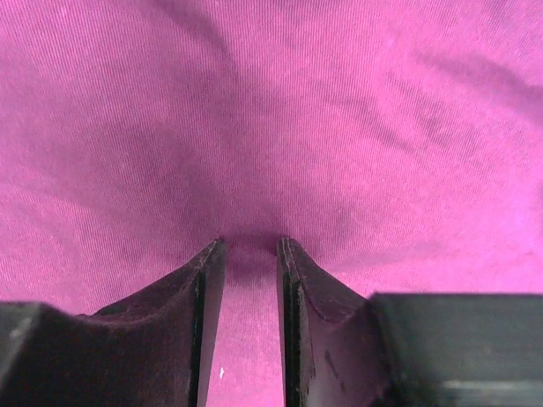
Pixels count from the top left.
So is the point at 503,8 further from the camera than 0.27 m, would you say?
nope
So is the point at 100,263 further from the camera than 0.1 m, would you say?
yep
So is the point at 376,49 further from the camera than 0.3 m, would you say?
nope
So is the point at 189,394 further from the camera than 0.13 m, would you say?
nope
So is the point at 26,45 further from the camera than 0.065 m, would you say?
yep
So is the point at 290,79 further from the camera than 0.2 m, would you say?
nope
